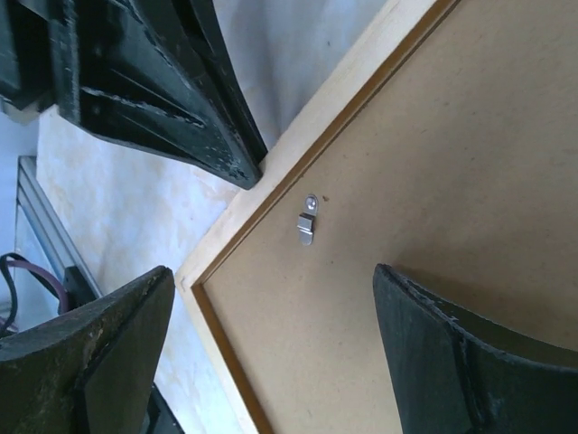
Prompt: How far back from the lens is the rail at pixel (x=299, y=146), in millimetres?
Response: about 163 millimetres

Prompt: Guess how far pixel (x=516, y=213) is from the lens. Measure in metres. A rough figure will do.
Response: about 0.12 metres

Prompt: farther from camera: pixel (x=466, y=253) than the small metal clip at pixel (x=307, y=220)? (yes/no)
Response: no

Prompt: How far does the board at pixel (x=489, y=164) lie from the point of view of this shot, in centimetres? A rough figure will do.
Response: about 12 centimetres

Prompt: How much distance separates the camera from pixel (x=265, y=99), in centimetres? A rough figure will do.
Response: about 20 centimetres

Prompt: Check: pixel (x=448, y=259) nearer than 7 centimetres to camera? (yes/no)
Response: no

